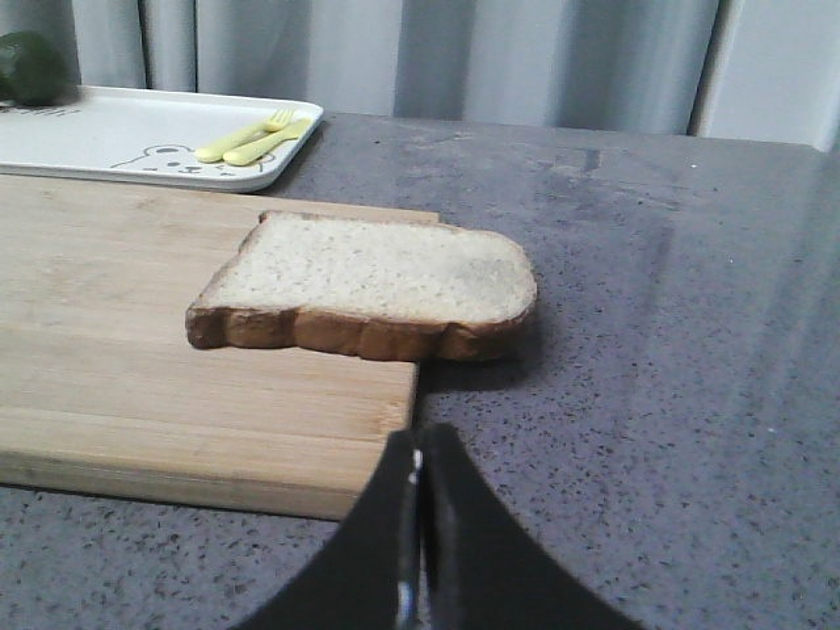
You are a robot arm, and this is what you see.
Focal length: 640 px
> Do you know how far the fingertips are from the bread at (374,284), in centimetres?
16.4 cm
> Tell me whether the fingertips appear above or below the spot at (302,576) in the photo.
above
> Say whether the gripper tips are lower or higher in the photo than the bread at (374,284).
lower
